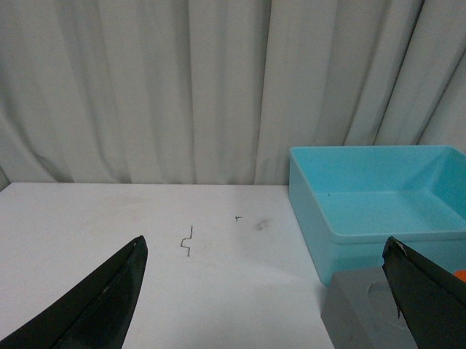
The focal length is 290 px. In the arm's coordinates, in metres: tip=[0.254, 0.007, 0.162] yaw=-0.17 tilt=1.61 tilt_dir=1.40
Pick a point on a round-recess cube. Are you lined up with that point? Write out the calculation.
Round-recess cube: at (360, 313)
Spot straight below the gripper: below the picture
Gap right in the picture ≈ 0.116 m
Gap up in the picture ≈ 0.100 m
Picture right, in the arm's axes = (cos(yaw), sin(yaw)) = (cos(-0.17), sin(-0.17)) = (0.986, -0.169)
Picture up, in the arm's axes = (-sin(yaw), cos(yaw)) = (0.169, 0.986)
Move = gap right × picture right + gap up × picture up = 0.116 × (0.986, -0.169) + 0.100 × (0.169, 0.986) = (0.131, 0.079) m
Target = tip + move = (0.254, 0.007) + (0.131, 0.079) = (0.385, 0.086) m
Distance to move = √(0.131² + 0.079²) = 0.153 m
Lined up (within 0.02 m)? 0.153 ≥ 0.02, so no
